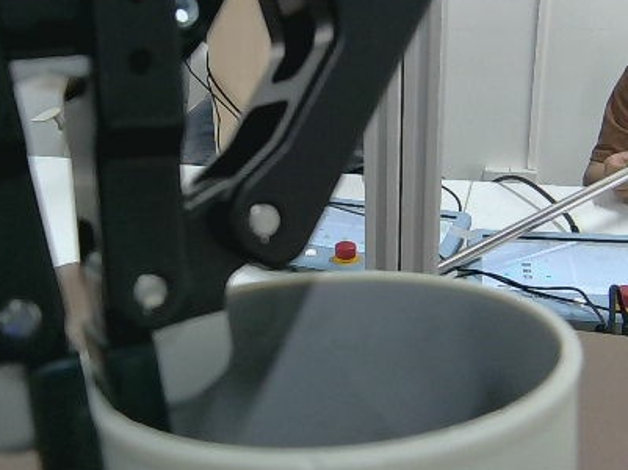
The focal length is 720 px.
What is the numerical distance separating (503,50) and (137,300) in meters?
2.444

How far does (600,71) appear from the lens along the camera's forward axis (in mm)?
2345

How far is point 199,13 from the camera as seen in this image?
0.340ft

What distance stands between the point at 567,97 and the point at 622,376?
6.546 ft

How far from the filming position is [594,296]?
83.7 cm

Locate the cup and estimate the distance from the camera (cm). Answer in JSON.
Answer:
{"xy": [401, 453], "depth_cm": 8.9}

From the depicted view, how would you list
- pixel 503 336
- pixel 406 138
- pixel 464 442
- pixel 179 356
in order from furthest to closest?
pixel 406 138, pixel 503 336, pixel 179 356, pixel 464 442

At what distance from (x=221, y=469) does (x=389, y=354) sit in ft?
0.235

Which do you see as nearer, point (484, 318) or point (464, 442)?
point (464, 442)

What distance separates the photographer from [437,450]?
0.297 ft

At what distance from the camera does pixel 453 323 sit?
0.488 feet

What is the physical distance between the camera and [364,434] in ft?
0.530

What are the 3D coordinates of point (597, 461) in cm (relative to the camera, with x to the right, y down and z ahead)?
(18.4, 14.7, 48.9)

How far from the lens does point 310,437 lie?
6.29 inches

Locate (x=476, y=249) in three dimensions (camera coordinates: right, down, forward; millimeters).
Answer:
(208, 19, 943)

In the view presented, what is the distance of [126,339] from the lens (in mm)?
109

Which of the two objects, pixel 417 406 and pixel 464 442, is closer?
pixel 464 442

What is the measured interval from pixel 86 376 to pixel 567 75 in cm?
248.0
